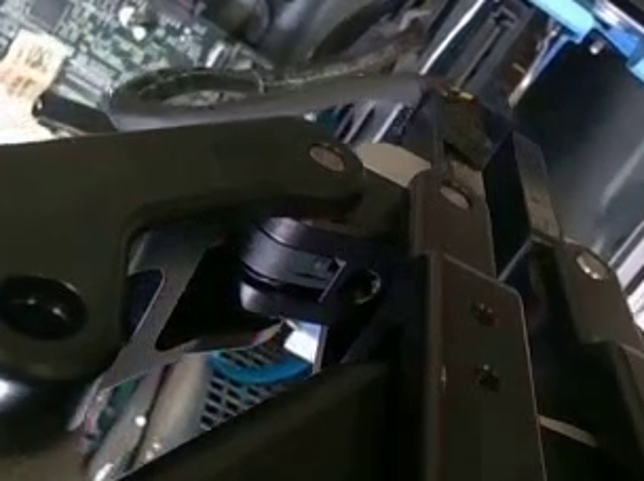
Tell me the distance between the camera and the spot at pixel <222, 24>. Report lengths in centimeters. Reply in plain English. Answer: That's 33.2cm.
How far is the spot at pixel <338, 144> from me, looking through this camera, in centimeters? Reply in plain English. Answer: 11.6cm from the camera.
From the camera, how far is the spot at pixel <176, 475>, in centimeters? Reply in plain English. Answer: It's roughly 6.9cm from the lens.
What is the distance between the spot at pixel <539, 188> and the spot at pixel <115, 446>, measured point to point, in centimeters? Reply in plain English. Answer: About 23.2cm.
Of the spot at pixel <539, 188> and the spot at pixel <480, 298>, which has the smaller depth? Reply in plain English. Answer: That's the spot at pixel <480, 298>.
what is distance of the spot at pixel <115, 446> to the camera
Report lengths in centimeters. Reply in plain English. Answer: 32.4cm, roughly.
